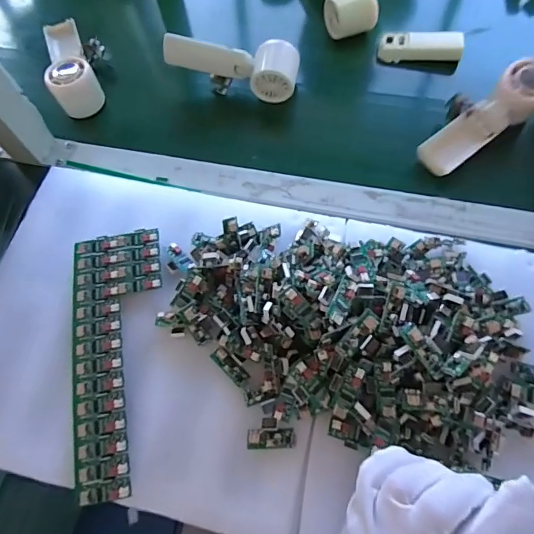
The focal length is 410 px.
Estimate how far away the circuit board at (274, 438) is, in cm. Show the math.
Edges: (247, 439), (296, 437)
Real size ≈ 3.9 cm
Apparent size = √((296 - 247)² + (439 - 437)²) = 49 px
Distance = focal length × real size / apparent size = 410 × 3.9 / 49 = 32.6 cm
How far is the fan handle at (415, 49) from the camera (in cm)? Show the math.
Edges: (378, 48), (464, 47)
Real size ≈ 11.4 cm
Apparent size = √((464 - 378)² + (48 - 47)²) = 86 px
Distance = focal length × real size / apparent size = 410 × 11.4 / 86 = 54.3 cm
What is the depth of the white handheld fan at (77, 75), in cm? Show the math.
Edges: (72, 19), (75, 119)
Real size ≈ 13.4 cm
Apparent size = √((75 - 72)² + (119 - 19)²) = 100 px
Distance = focal length × real size / apparent size = 410 × 13.4 / 100 = 54.9 cm
